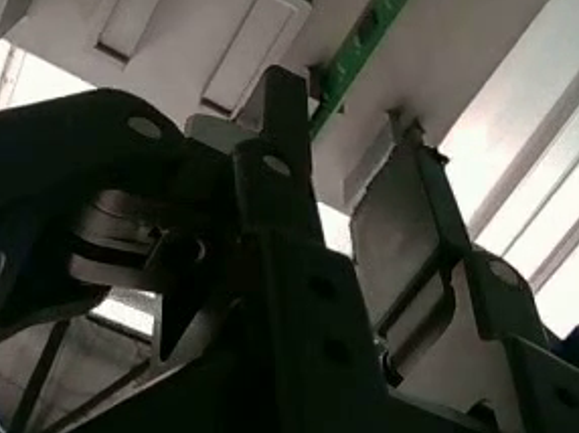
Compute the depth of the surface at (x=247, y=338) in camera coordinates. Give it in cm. ~8.9cm
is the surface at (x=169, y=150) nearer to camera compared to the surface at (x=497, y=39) yes
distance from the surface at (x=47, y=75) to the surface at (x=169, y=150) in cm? ~22.0cm
